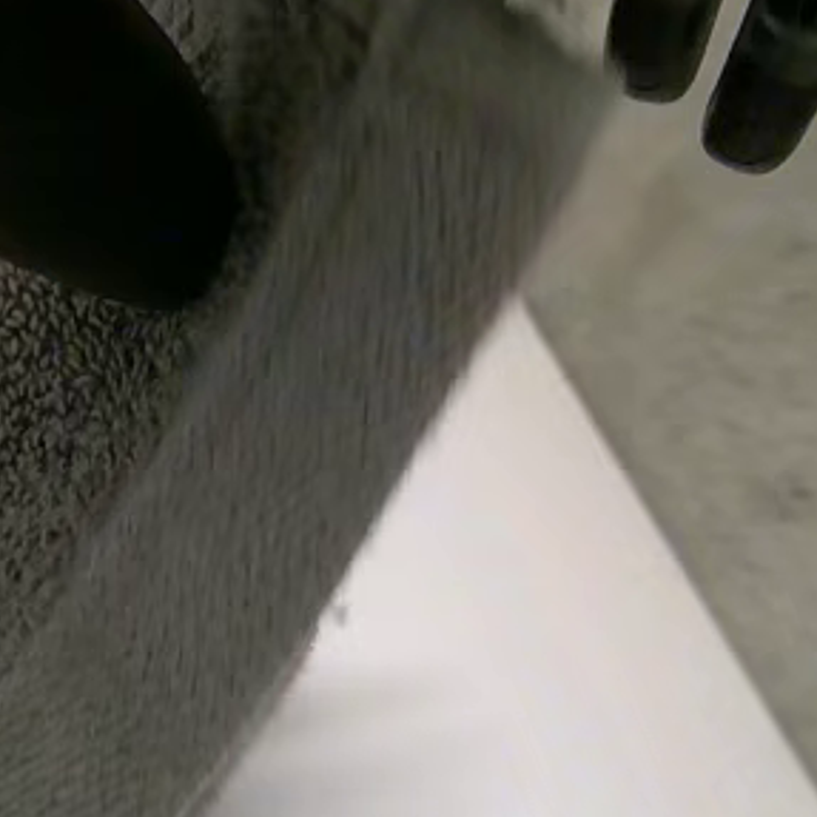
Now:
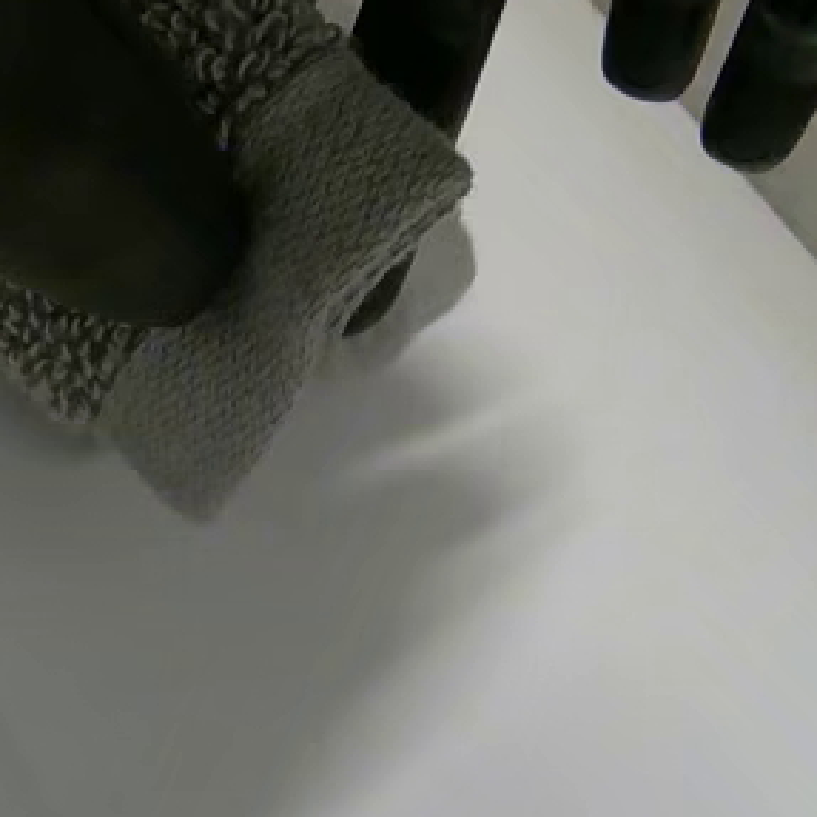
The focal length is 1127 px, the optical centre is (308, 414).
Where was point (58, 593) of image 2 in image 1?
out of view
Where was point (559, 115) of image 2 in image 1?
[587, 671]
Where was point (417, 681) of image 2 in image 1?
out of view
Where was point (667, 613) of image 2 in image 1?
out of view
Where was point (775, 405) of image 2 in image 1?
out of view
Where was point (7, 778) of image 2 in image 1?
out of view
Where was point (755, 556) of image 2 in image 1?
out of view
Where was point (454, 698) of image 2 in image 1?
out of view
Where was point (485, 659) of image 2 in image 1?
out of view
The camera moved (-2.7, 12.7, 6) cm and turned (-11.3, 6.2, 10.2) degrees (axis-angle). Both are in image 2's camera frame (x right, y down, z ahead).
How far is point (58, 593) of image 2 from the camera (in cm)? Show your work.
Same point in image 1: out of view, so can't triangulate
Estimated depth ≈ 23.7 cm
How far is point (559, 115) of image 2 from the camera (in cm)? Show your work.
Same point in image 1: (587, 671)
Lens distortion: small
With the camera's turn undone = (587, 671) rotated by (11.3, -6.2, -10.2) degrees = (476, 402)
Parallax in y = 402 − 115 = 287 px
Pixels from centre = 402 − 414 = -12 px
Depth = (focal length × move down − pixels from centre × move ahead) ÷ parallax = (1127 × 12.7 − (-12) × 6) ÷ 287 = (14312.9 − (-72)) ÷ 287 = 14384.9 ÷ 287 = 50.1 cm
